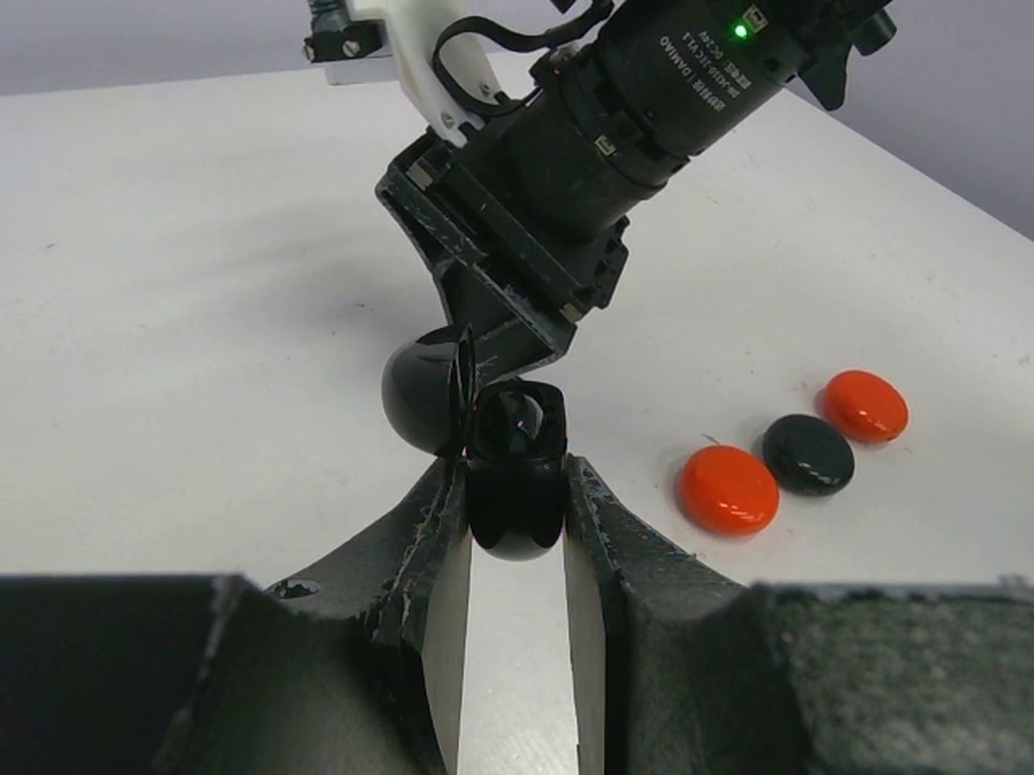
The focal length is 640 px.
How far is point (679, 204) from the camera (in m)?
0.516
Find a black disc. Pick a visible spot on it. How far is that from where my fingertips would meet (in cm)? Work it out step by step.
Where the fingertips would meet: pixel (517, 470), depth: about 14.9 cm
Black disc: pixel (810, 459), depth: about 33.2 cm
Forward = object depth - fingertip depth = 33.2 - 14.9 = 18.3 cm
Right of the fingertips: about 15.4 cm
Down from the fingertips: about 1.6 cm
Total distance = sqrt(forward^2 + right^2 + down^2) = sqrt(18.3^2 + 15.4^2 + 1.6^2) = 24.0 cm
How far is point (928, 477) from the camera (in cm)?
36.7
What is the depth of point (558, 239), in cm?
24.8
